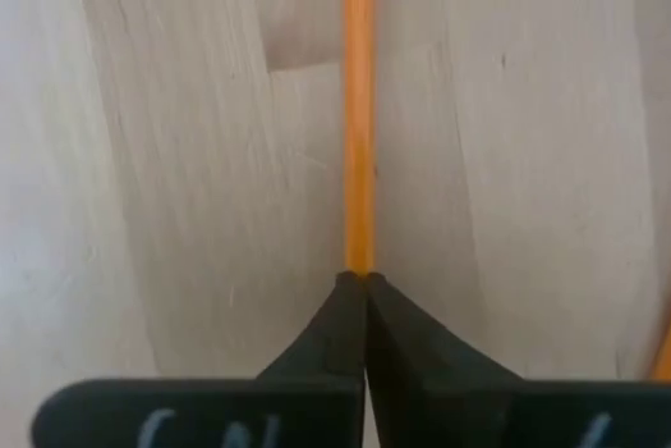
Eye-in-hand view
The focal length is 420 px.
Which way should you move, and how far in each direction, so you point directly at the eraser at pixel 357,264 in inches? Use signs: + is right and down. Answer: -0.1, -0.4
